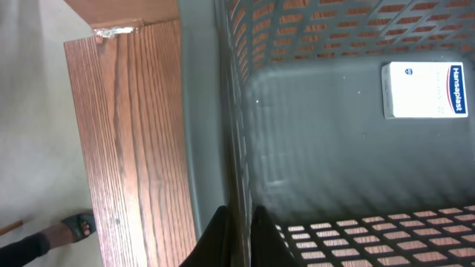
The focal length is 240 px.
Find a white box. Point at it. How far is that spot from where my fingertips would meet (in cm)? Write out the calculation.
Where the fingertips would meet: at (235, 219), depth ≈ 9.5 cm
White box: at (424, 90), depth ≈ 34.8 cm
Forward = object depth - fingertip depth = 34.8 - 9.5 = 25.3 cm
Right of the fingertips ≈ 27.4 cm
Down from the fingertips ≈ -9.8 cm
Distance = √(forward² + right² + down²) = √(25.3² + 27.4² + (-9.8)²) = 38.6 cm
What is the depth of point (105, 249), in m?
0.367
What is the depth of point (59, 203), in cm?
119.3
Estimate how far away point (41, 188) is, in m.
1.200
